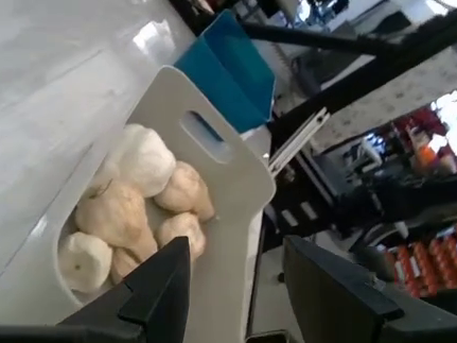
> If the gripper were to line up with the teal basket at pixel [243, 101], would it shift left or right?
right
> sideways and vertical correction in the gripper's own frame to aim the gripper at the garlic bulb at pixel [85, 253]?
7.4 centimeters to the left / 3.8 centimeters down
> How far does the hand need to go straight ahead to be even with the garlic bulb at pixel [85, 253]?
6.8 centimeters
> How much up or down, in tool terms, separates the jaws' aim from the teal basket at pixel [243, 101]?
2.2 centimeters up
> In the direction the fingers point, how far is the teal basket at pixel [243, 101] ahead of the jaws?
31.0 centimeters
